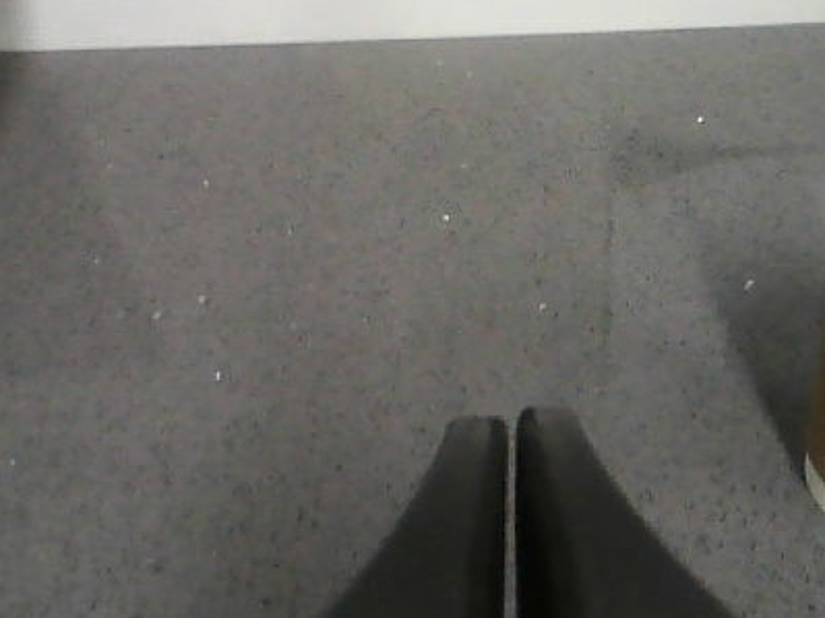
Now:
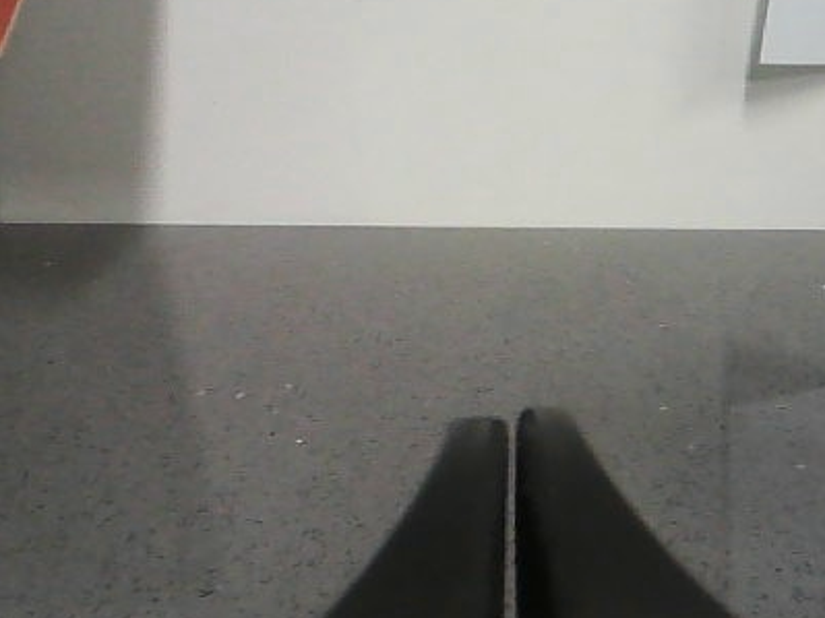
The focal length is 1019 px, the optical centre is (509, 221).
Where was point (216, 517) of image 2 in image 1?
[154, 478]
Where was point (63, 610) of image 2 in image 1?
[40, 597]
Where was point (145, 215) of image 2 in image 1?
[22, 40]
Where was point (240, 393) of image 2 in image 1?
[157, 314]
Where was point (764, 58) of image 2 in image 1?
out of view
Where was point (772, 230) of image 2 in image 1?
[659, 29]
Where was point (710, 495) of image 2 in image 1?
[575, 416]
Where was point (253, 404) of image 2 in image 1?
[170, 328]
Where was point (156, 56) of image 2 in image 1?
out of view
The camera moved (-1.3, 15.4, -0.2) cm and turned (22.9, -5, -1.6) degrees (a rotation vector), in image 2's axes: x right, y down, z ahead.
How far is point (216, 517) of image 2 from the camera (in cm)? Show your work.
Match in image 1: (154, 478)
Lens distortion: small
With the camera's turn undone = (154, 478) rotated by (-22.9, 5, 1.6) degrees = (175, 961)
Parallax in y = 961 - 517 = 444 px
Pixels from centre = 961 - 221 = 740 px
Depth = (focal length * move down - pixels from centre * move ahead) / parallax = (1019 * 15.4 - 740 * (-0.2)) / 444 = (15692.6 - (-148)) / 444 = 15840.6 / 444 = 35.7 cm
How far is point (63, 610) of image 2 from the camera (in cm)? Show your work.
Match in image 1: (40, 597)
Lens distortion: small
With the camera's turn undone = (40, 597) rotated by (-22.9, 5, 1.6) degrees = (15, 1126)
Parallax in y = 1126 - 610 = 516 px
Pixels from centre = 1126 - 221 = 905 px
Depth = (focal length * move down - pixels from centre * move ahead) / parallax = (1019 * 15.4 - 905 * (-0.2)) / 516 = (15692.6 - (-181)) / 516 = 15873.6 / 516 = 30.8 cm
